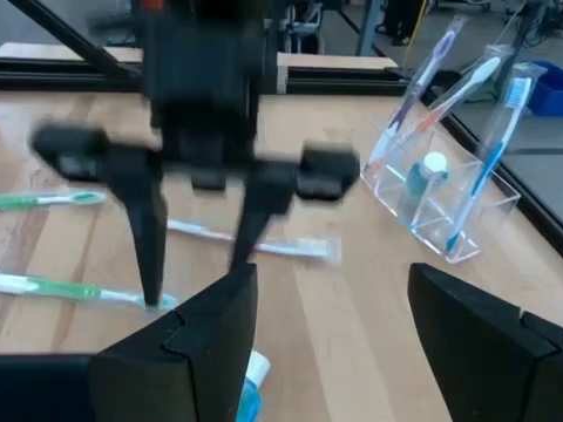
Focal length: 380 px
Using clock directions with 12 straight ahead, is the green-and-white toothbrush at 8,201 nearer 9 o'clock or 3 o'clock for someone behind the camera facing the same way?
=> 9 o'clock
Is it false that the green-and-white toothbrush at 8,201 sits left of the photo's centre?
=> no
